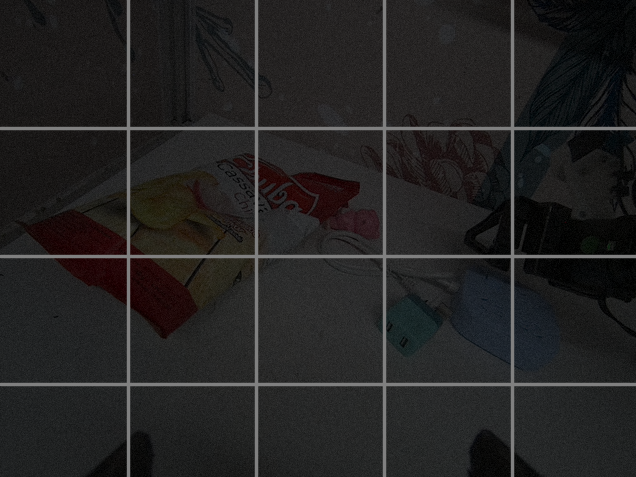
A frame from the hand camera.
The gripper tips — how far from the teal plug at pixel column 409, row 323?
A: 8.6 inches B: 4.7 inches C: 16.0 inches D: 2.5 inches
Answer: A
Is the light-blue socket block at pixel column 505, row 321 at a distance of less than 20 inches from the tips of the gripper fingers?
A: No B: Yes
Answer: B
